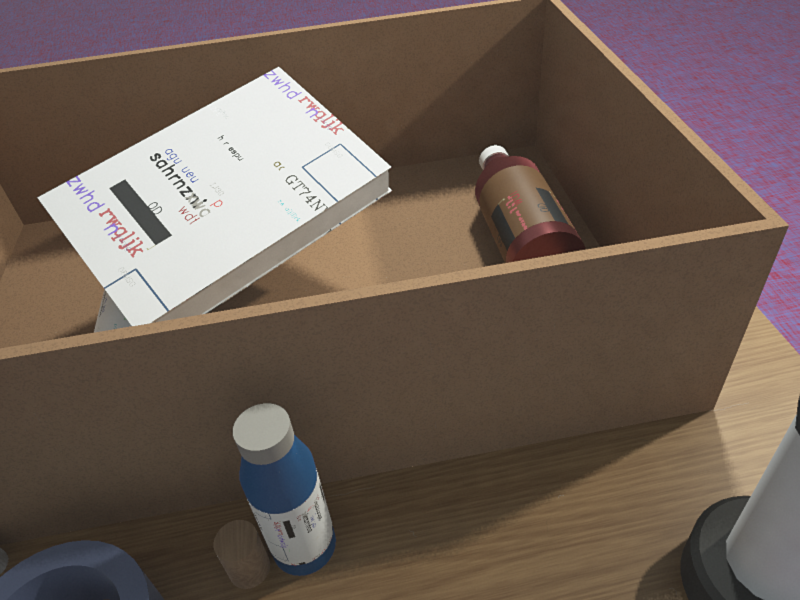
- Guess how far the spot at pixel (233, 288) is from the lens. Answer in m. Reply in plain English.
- That's 0.512m.
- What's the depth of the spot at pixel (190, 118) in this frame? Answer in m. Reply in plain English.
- It's about 0.573m away.
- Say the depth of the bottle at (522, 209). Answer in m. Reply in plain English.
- The depth is 0.575m.
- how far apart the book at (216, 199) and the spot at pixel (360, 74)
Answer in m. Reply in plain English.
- I get 0.240m.
